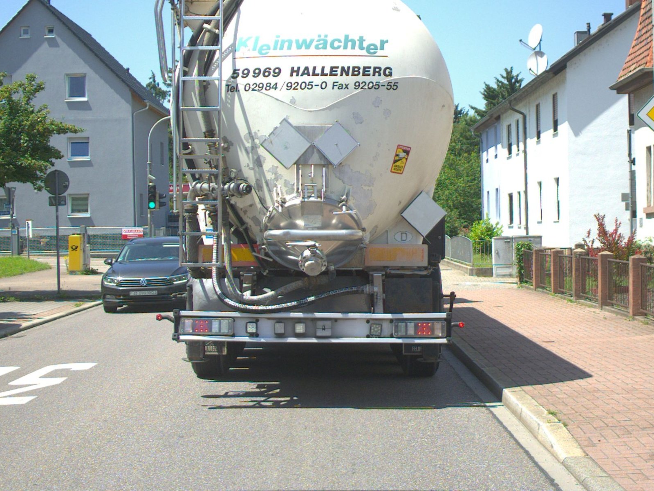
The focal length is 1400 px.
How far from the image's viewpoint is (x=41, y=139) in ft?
105

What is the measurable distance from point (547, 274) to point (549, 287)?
27 cm

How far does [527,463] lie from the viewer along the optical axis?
9.13 meters

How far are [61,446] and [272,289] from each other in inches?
111

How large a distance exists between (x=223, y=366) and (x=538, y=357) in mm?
3539

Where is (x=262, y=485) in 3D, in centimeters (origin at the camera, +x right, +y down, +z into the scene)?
(-39, 143, 843)

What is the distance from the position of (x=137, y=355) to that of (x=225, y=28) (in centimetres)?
669

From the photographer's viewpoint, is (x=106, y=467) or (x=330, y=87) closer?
(x=106, y=467)

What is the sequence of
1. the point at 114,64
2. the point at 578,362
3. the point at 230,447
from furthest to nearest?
1. the point at 114,64
2. the point at 578,362
3. the point at 230,447

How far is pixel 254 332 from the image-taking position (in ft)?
37.6

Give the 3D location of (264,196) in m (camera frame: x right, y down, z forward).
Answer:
(-0.52, -0.41, 11.75)

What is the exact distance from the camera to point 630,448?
9.27m

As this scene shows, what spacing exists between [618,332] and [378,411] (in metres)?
6.76

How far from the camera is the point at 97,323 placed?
953 inches

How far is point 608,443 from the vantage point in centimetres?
942

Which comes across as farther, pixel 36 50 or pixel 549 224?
pixel 36 50

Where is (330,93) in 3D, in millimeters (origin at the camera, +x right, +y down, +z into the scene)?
(24, -1240, 11545)

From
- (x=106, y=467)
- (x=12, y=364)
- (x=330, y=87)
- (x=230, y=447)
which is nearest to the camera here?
(x=106, y=467)

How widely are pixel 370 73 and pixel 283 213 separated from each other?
1.35m

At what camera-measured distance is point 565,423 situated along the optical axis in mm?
10186

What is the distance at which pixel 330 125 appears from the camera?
11.5 metres

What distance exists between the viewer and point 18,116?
32431 millimetres
